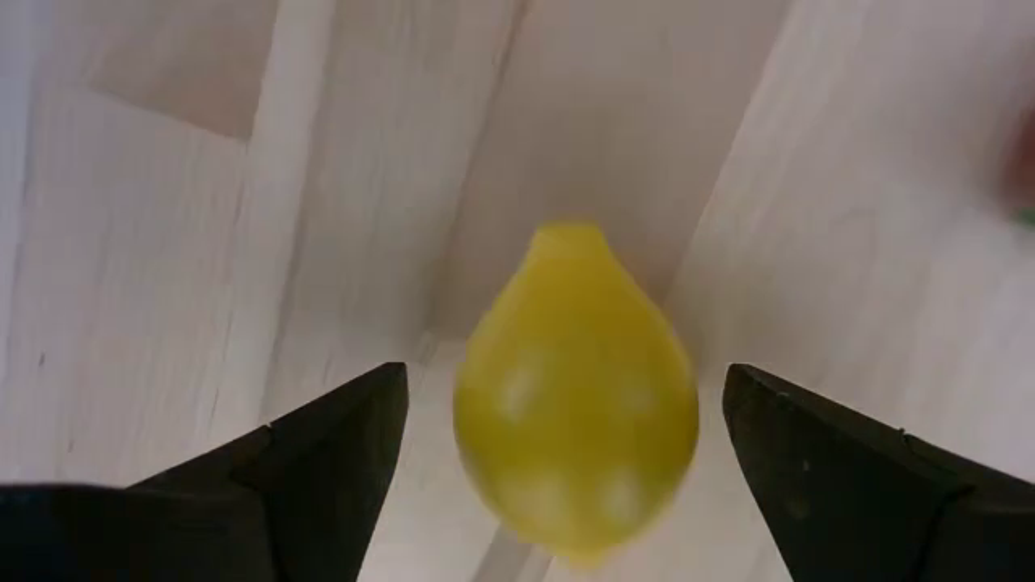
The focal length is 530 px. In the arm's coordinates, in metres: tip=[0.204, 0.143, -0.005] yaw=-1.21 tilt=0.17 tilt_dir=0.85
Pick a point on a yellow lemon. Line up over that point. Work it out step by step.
Yellow lemon: at (576, 396)
Going straight down, the gripper lands at: (570, 387)
Gap right in the image ≈ 0.001 m
Gap up in the image ≈ 0.008 m
Image right, in the arm's axes = (cos(yaw), sin(yaw)) = (cos(-1.21), sin(-1.21)) = (0.353, -0.936)
Image up, in the arm's axes = (-sin(yaw), cos(yaw)) = (0.936, 0.353)
Move = gap right * image right + gap up * image up = 0.001 * (0.353, -0.936) + 0.008 * (0.936, 0.353) = (0.008, 0.002) m
Target = tip + move = (0.204, 0.143) + (0.008, 0.002) = (0.212, 0.145) m
Length of the move = sqrt(0.008^2 + 0.002^2) = 0.008 m
Lined up before moving (within 0.02 m)? 0.008 < 0.02, so yes
